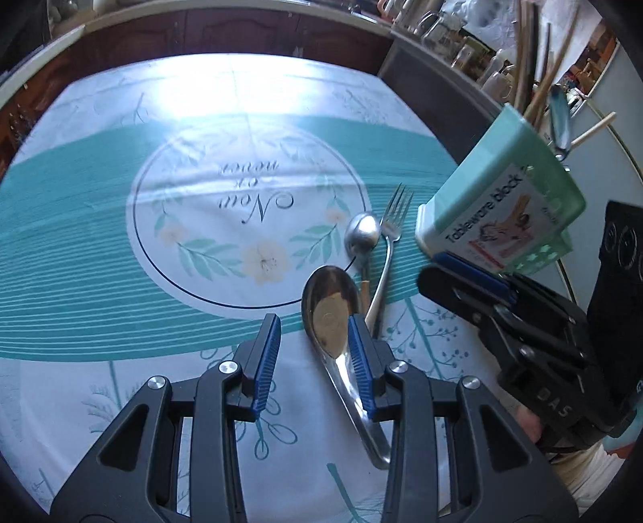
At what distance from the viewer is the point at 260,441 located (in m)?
0.14

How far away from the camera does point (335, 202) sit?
268 mm

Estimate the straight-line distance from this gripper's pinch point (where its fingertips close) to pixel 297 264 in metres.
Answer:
0.10

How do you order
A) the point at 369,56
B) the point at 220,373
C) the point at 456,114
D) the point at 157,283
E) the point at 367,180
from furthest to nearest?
1. the point at 369,56
2. the point at 456,114
3. the point at 367,180
4. the point at 157,283
5. the point at 220,373

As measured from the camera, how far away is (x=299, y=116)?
33.2 cm

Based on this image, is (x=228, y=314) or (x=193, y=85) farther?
(x=193, y=85)

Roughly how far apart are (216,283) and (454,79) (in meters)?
0.98

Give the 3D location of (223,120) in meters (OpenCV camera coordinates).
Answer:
(-0.126, -0.181, 0.288)

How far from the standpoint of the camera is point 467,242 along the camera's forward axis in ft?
0.72

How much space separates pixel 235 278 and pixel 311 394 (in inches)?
4.42

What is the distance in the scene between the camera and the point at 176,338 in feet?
0.53

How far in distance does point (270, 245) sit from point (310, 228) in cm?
4.4

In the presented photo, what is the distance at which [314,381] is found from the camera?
0.582ft

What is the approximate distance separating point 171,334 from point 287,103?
14.18 inches

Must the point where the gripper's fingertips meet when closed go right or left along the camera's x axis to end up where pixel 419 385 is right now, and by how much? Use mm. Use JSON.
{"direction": "right", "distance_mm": 36}

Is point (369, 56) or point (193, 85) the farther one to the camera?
point (369, 56)

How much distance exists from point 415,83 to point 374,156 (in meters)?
0.80

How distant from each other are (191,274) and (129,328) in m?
0.07

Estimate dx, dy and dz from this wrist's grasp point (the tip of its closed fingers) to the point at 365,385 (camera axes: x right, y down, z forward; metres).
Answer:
(0.019, 0.015, -0.047)

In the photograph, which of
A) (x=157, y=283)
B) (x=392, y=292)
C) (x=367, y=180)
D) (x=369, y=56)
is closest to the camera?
(x=157, y=283)

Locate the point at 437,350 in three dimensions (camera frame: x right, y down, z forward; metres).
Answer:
(0.122, 0.097, 0.216)

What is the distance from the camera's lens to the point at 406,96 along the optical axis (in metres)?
0.86

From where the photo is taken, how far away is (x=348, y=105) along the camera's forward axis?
0.39 m

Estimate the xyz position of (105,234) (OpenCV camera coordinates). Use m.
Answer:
(-0.204, -0.019, 0.176)

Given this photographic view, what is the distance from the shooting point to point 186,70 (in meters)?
0.34

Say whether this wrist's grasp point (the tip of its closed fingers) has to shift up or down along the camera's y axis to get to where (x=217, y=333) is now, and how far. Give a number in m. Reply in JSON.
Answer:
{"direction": "down", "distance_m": 0.027}

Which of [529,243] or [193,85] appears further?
[193,85]
